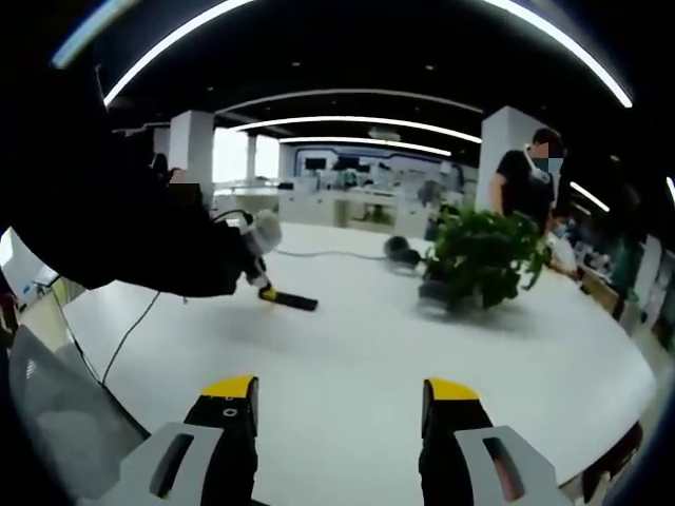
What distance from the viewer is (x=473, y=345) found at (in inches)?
15.65

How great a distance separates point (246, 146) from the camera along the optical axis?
4.259 m

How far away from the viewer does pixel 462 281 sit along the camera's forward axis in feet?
1.523

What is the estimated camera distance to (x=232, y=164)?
4089mm

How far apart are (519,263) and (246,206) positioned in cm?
337.1

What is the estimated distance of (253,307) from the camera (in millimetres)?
481

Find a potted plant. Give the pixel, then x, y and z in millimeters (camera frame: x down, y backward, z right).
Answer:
(485, 253), at (-45, -450, 355)

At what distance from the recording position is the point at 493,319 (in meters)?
0.480

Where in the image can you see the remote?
[293, 303]

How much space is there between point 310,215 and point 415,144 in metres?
3.314

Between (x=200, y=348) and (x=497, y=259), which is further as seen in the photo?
(x=497, y=259)

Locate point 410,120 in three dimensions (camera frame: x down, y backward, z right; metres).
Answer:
(-3.038, -3.535, 1.464)

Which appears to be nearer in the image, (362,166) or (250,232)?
(250,232)

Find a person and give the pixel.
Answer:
(525,174)

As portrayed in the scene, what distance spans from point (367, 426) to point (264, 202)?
11.842ft

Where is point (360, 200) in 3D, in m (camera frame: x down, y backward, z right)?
(-0.904, -2.713, 0.285)

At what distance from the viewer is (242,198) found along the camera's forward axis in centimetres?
296.2

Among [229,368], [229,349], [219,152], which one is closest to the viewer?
[229,368]

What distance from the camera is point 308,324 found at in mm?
445

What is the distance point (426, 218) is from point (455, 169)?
8.744 ft

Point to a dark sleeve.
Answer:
(115, 227)
